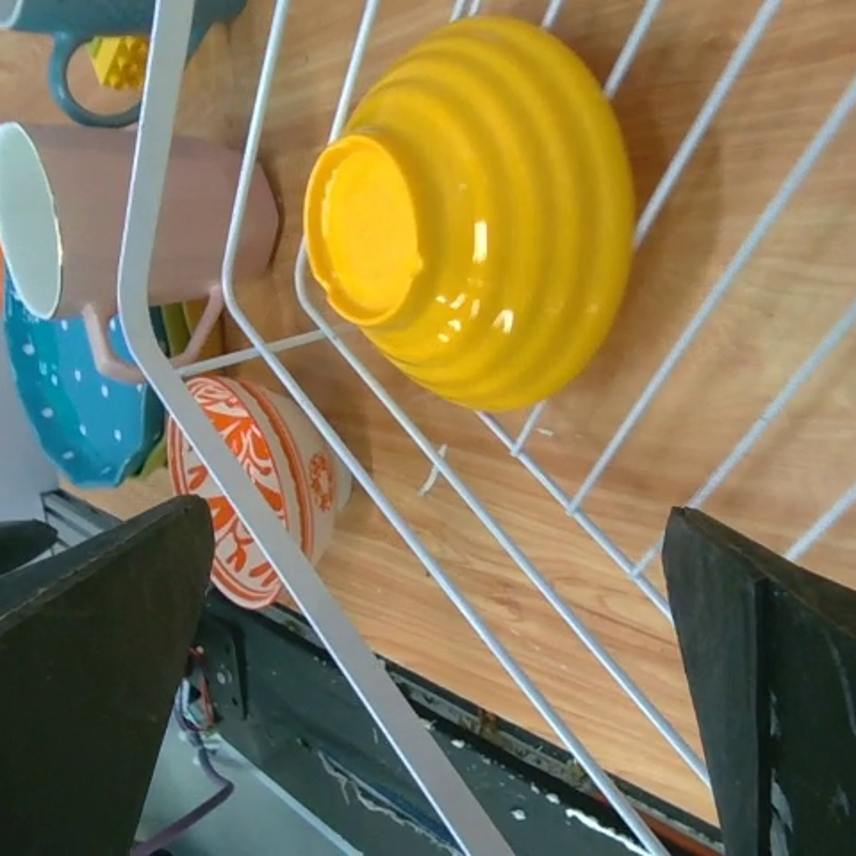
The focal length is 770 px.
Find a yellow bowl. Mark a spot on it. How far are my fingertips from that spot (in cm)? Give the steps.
Where the fingertips would meet: at (434, 516), depth ≈ 14.9 cm
Yellow bowl: at (469, 197), depth ≈ 20.7 cm
Forward = object depth − fingertip depth = 20.7 − 14.9 = 5.8 cm
Right of the fingertips ≈ 0.7 cm
Down from the fingertips ≈ -7.9 cm
Distance = √(forward² + right² + down²) = √(5.8² + 0.7² + (-7.9)²) = 9.8 cm
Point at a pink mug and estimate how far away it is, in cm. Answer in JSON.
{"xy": [59, 164], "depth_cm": 30.4}
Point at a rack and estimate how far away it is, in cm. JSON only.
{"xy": [459, 810], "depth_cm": 19.0}
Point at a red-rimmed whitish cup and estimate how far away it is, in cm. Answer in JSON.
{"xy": [296, 471], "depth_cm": 33.4}
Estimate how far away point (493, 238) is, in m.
0.209
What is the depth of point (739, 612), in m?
0.106
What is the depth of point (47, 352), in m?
0.521
